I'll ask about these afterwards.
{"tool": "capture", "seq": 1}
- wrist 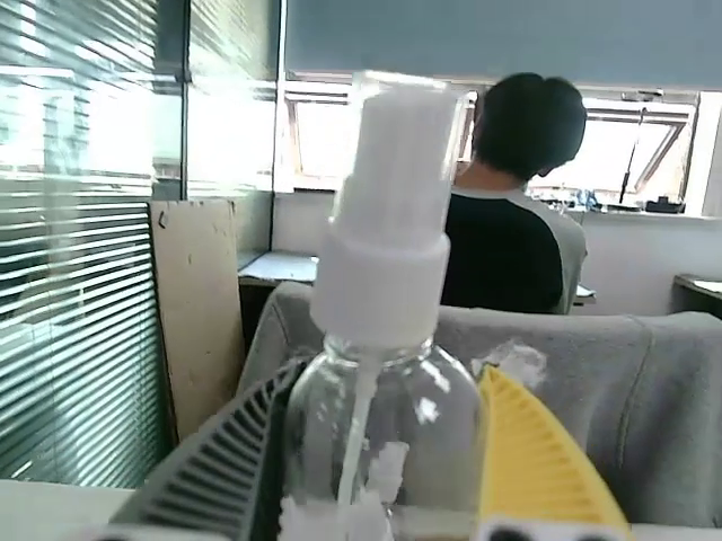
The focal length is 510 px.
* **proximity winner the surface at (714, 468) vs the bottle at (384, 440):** the bottle at (384, 440)
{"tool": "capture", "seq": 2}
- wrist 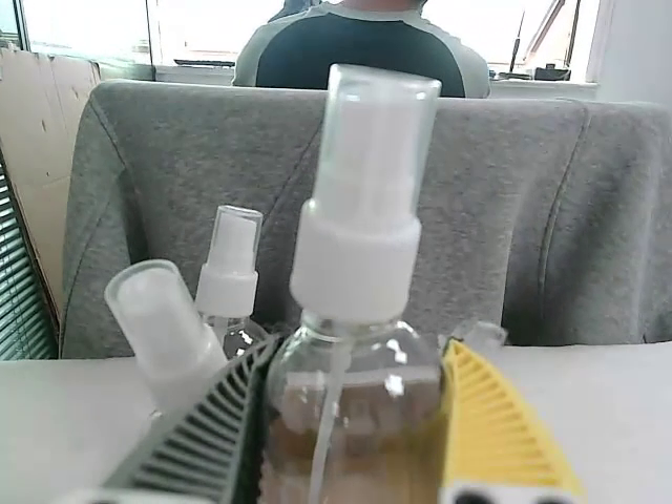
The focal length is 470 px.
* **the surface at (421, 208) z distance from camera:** 34.1 cm
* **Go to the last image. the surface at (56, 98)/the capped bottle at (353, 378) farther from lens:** the surface at (56, 98)
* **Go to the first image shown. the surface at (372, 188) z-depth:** 8.2 cm
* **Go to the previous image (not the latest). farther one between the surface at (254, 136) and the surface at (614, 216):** the surface at (614, 216)
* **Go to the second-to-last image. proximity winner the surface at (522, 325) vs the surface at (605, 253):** the surface at (522, 325)
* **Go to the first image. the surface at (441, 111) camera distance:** 7.8 cm
